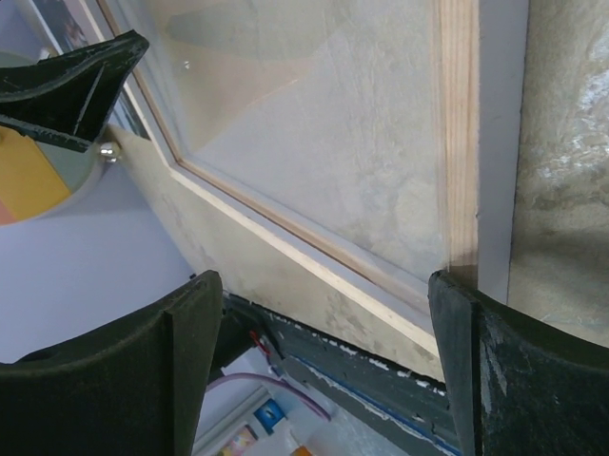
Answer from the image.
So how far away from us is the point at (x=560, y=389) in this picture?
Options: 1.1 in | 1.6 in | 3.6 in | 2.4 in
2.4 in
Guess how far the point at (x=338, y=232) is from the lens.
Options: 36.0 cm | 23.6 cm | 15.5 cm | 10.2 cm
23.6 cm
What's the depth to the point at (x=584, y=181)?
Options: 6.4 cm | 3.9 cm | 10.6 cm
10.6 cm
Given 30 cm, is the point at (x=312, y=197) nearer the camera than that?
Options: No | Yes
Yes
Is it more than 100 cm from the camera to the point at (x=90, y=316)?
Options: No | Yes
No
